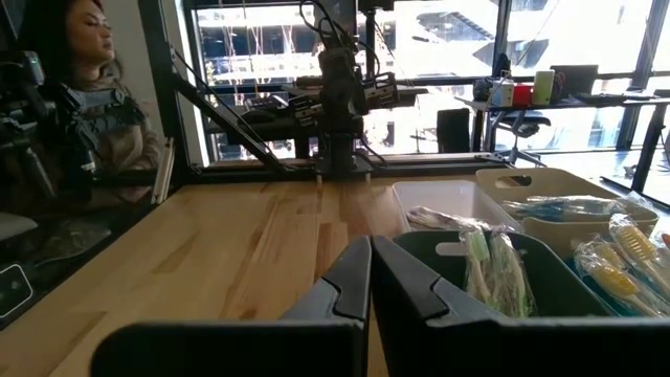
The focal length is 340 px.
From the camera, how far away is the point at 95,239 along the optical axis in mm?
515

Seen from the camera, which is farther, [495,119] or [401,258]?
[495,119]

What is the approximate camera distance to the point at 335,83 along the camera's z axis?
554 millimetres

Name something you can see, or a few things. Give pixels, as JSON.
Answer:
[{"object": "person", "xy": [90, 40]}]

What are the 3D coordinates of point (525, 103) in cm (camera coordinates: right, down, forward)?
(120.8, -55.5, 221.7)

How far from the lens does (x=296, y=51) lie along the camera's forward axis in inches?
131.12

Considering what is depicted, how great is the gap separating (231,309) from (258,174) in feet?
1.42

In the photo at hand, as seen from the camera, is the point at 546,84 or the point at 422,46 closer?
the point at 546,84

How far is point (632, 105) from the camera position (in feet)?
7.23

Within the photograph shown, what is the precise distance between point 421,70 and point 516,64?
92.9 centimetres

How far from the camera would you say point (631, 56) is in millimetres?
3223

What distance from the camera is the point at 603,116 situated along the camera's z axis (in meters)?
3.36

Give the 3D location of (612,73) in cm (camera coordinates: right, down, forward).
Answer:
(265.1, -111.0, 327.2)

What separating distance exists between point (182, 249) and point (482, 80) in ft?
8.50

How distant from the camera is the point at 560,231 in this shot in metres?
0.35

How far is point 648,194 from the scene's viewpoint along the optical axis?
2676mm

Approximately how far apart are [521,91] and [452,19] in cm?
144.9

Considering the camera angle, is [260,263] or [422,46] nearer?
[260,263]
